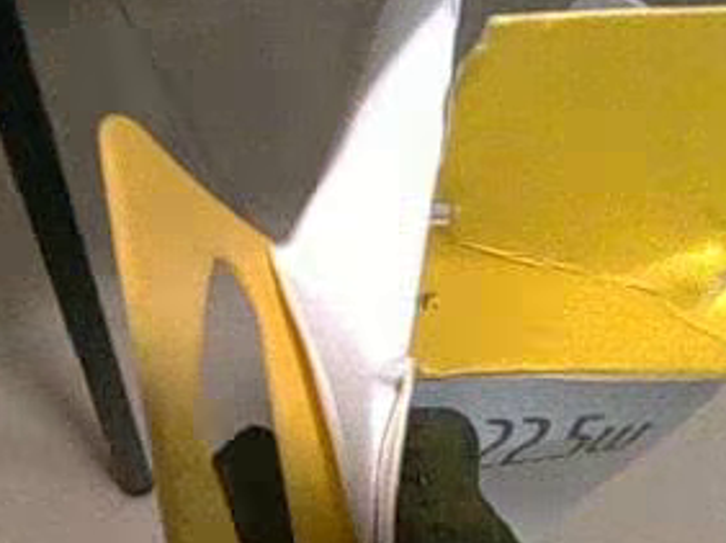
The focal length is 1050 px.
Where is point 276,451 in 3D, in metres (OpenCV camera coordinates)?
(-0.006, 0.012, 0.071)

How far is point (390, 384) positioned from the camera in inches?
2.94

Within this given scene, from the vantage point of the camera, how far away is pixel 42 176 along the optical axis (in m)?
0.486

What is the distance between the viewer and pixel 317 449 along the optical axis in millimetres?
74

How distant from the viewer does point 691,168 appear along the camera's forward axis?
0.118 metres

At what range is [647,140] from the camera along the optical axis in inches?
4.48

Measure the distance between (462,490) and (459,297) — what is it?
0.046 metres

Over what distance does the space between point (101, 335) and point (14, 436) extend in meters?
0.250

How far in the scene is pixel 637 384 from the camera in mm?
119

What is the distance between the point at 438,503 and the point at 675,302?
6.6 centimetres

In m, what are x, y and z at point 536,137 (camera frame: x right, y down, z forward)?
(0.017, -0.013, 0.110)

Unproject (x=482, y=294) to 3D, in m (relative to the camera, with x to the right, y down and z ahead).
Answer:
(0.013, 0.003, 0.118)

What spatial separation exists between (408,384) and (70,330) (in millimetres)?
542

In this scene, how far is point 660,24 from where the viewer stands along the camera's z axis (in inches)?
4.15

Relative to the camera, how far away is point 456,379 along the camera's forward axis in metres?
0.107

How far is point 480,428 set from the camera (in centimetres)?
11.2

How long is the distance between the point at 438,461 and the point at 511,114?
0.043 meters
